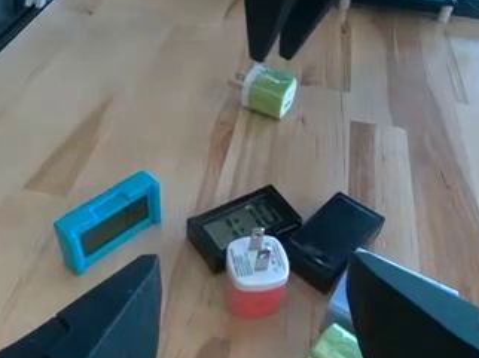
- After mirroring the image left-to-right, would the red plug sit to the right or left of the teal block seen at [107, 220]?
1: right
2: left
- 2: left
- After trading the spots of the red plug and the teal block seen at [107, 220], which way would the red plug have moved in the picture, left or right?
1: right
2: left
- 2: left
- If you spun the picture half a turn, which of the teal block seen at [107, 220] or the red plug would sit lower in the frame?
1: the teal block
2: the red plug
- 1: the teal block
